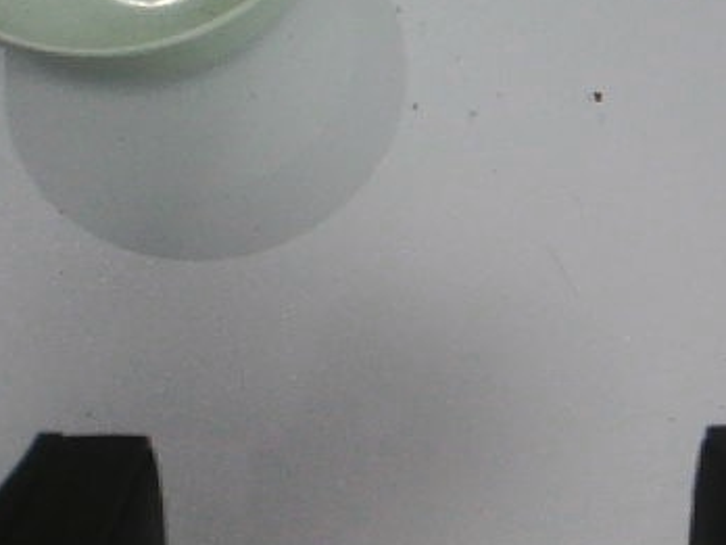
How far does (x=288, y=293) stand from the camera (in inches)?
13.02

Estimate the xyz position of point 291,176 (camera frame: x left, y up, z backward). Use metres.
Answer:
(0.024, 0.032, -0.341)

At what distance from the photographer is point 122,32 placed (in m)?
0.359

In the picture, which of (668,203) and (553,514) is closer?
(553,514)

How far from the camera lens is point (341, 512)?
0.312 meters

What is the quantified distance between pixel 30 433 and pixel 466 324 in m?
0.138

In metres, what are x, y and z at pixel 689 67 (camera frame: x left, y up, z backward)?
(-0.112, 0.070, -0.347)

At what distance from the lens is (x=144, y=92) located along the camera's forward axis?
1.155 ft

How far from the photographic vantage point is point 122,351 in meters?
0.327

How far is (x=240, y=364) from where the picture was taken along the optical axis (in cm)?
32.5

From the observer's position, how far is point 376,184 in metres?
0.340

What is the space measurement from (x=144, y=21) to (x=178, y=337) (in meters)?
0.114

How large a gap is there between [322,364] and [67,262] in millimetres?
89

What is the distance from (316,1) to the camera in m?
0.360

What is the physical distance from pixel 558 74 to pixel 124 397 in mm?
178

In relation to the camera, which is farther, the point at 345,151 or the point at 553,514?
the point at 345,151

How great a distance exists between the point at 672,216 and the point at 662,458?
0.078m

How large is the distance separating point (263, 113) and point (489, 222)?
0.085m

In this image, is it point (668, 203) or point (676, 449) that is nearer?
point (676, 449)

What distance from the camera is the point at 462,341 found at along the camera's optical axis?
1.065 feet

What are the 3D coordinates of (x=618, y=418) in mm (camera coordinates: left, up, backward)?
(-79, -45, -317)
